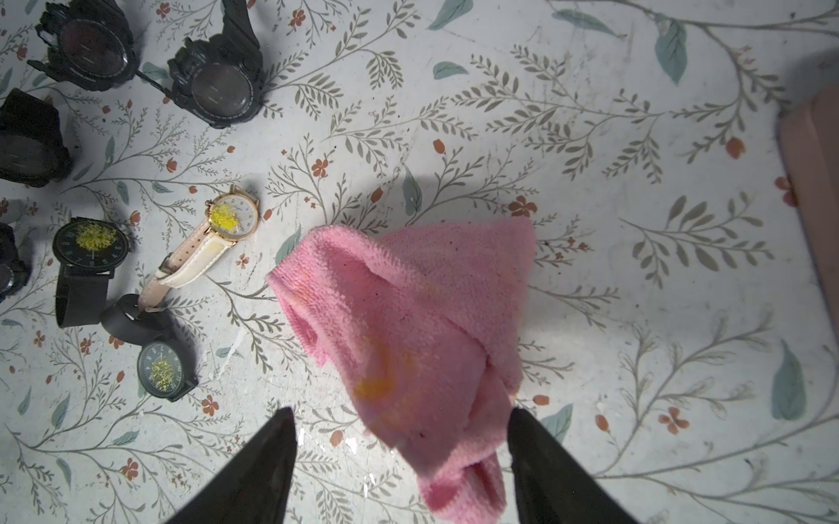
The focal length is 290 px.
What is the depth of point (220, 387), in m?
0.216
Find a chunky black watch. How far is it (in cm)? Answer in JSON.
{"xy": [85, 31], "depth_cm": 23.1}
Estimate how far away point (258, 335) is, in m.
0.213
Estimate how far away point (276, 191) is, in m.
0.219
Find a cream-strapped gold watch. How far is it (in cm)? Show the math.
Position in the image: (231, 221)
Endpoints: (145, 286), (253, 197)
Size in pixels = sqrt((253 - 145)^2 + (286 - 197)^2) = 140 px
Real size ≈ 10.7 cm
Depth = focal length * real size / size in pixels = 290 * 10.7 / 140 = 22.2 cm
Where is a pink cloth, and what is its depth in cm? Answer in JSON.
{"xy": [403, 306], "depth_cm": 13.4}
